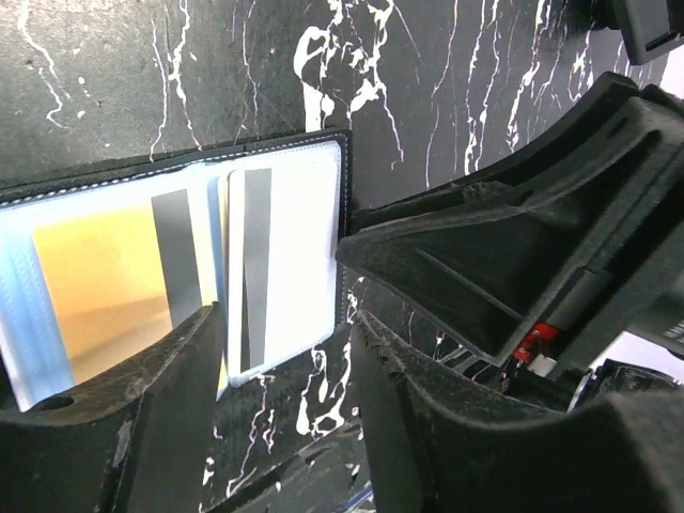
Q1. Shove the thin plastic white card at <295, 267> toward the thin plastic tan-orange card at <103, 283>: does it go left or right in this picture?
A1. Left

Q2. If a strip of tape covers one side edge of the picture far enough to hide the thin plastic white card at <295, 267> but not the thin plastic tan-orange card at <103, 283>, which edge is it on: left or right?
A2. Right

